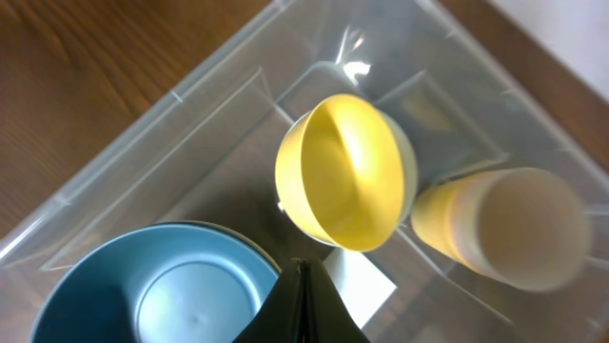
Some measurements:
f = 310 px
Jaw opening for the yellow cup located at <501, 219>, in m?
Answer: About 0.074 m.
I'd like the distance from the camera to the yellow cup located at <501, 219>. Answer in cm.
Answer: Estimated at 19.3 cm.
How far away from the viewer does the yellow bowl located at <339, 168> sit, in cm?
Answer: About 27.3 cm from the camera.
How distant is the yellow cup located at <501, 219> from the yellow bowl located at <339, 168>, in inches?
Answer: Approximately 5.0 in.
